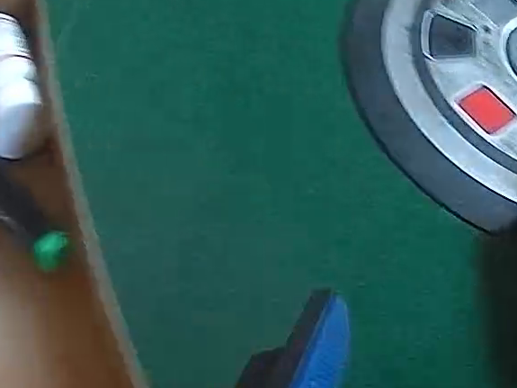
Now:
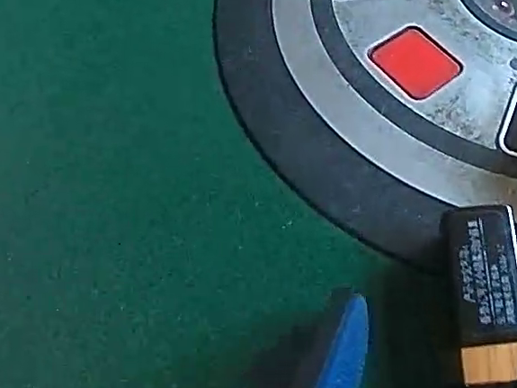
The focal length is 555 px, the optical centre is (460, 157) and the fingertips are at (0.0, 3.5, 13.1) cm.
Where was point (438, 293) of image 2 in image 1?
[516, 252]
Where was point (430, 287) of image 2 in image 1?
[509, 248]
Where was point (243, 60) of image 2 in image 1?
[369, 96]
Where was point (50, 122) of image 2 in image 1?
[219, 125]
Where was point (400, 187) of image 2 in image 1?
[484, 188]
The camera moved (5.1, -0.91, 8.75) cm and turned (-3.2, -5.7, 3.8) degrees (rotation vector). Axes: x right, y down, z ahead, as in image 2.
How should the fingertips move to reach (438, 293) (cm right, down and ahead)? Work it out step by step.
Same point in image 1: (516, 252)
Lens distortion: small
Corrected for the turn = (516, 252) rotated by (3.2, 5.7, -3.8) degrees = (577, 216)
Disparity in x = 577 - 438 = 139 px
Pixels from centre = 577 - 460 = 117 px
Depth = (focal length × move right - pixels from centre × move ahead) / disparity = (555 × 5.1 - 117 × 8.75) / 139 = (2830.5 - 1023.75) / 139 = 1806.75 / 139 = 13.0 cm
Right of the camera = (x - centre x) × depth / focal length = (438 - 460) × 13.0 / 555 = -0.5 cm
Down from the camera = (y - centre y) × depth / focal length = (293 - 157) × 13.0 / 555 = 3.2 cm
From the fingertips = (right, down, depth) - fingertips = (-0.5, 3.2, 13.0) - (0.0, 3.5, 13.1) = (-0.5, -0.3, -0.1) cm
Between the fingers? yes
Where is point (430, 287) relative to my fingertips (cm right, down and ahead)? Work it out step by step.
Same point in image 1: (509, 248)
Lens distortion: small
Corrected for the turn = (509, 248) rotated by (3.2, 5.7, -3.8) degrees = (570, 212)
Disparity in x = 570 - 430 = 140 px
Pixels from centre = 570 - 460 = 110 px
Depth = (focal length × move right - pixels from centre × move ahead) / disparity = (555 × 5.1 - 110 × 8.75) / 140 = (2830.5 - 962.5) / 140 = 1868 / 140 = 13.3 cm
Right of the camera = (x - centre x) × depth / focal length = (430 - 460) × 13.3 / 555 = -0.7 cm
Down from the camera = (y - centre y) × depth / focal length = (287 - 157) × 13.3 / 555 = 3.1 cm
From the fingertips = (right, down, depth) - fingertips = (-0.7, 3.1, 13.3) - (0.0, 3.5, 13.1) = (-0.7, -0.4, 0.2) cm
Between the fingers? yes
